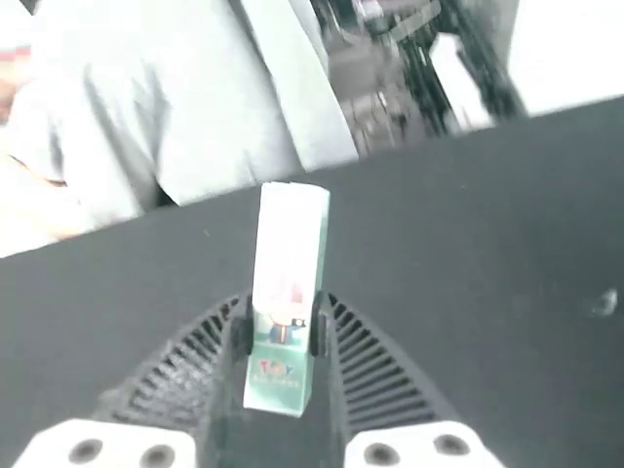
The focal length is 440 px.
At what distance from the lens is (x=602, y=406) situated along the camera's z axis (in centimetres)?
28.8

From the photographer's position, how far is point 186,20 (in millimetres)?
409

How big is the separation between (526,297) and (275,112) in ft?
1.057

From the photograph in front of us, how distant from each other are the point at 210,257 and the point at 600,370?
0.325m

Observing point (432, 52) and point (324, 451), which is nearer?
point (324, 451)

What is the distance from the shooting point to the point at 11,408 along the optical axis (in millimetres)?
391

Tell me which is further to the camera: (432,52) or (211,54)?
(432,52)

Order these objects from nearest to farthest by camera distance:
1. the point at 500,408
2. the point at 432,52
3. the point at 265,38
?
the point at 500,408 → the point at 265,38 → the point at 432,52

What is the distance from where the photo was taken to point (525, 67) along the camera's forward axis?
980mm

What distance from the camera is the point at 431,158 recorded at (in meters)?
0.408

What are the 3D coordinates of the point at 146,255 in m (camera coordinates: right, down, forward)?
(-0.173, 0.021, 0.436)

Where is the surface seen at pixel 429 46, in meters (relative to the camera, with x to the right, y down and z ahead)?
(0.325, -0.565, 1.324)

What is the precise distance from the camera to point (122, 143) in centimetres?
47.0

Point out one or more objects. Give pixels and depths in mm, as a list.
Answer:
- box (288, 274): 133 mm

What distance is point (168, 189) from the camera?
0.518 m

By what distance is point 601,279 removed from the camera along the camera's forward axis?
1.065 ft

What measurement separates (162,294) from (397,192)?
23.7cm

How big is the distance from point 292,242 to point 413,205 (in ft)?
0.901
